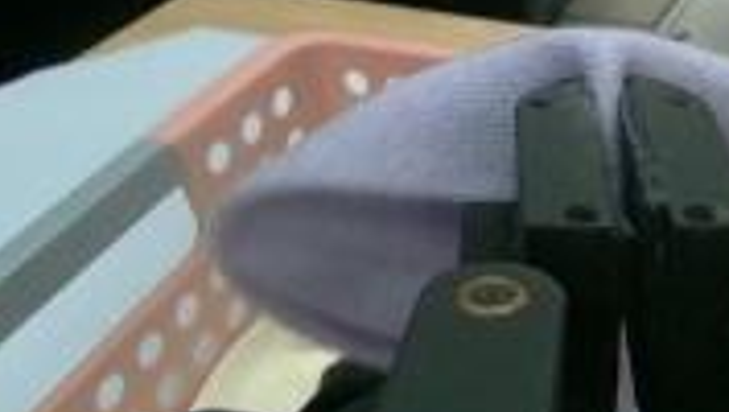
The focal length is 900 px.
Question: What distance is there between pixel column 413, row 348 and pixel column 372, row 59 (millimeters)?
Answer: My estimate is 217 mm.

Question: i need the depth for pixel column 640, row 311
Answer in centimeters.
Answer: I'd estimate 8.3 cm.

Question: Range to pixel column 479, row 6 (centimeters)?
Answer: 147.9 cm, roughly.

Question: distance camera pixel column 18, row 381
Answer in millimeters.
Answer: Depth: 307 mm.

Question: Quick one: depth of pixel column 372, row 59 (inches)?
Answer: 10.9 in.

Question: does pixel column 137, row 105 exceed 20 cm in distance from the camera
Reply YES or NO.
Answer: YES

